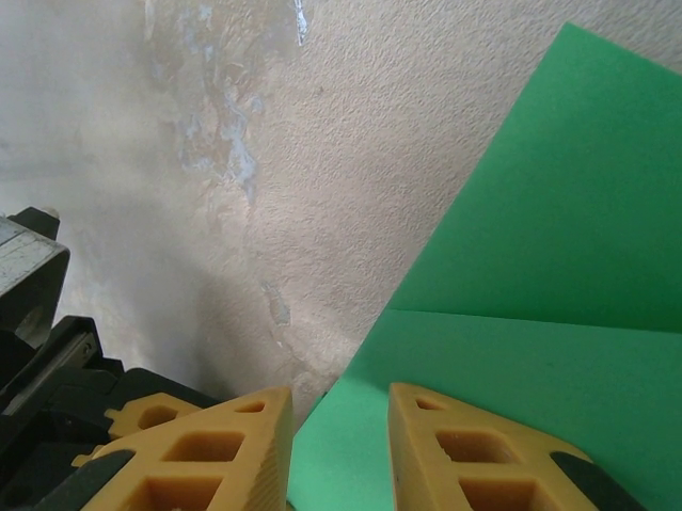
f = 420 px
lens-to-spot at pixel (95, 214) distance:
20.8 cm
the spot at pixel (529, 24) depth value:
6.7 cm
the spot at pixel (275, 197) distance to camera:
11.6 cm
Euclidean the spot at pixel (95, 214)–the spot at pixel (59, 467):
12.9 cm
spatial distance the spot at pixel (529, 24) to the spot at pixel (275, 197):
7.2 cm
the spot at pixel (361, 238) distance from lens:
10.0 cm
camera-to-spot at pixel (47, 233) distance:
10.7 cm
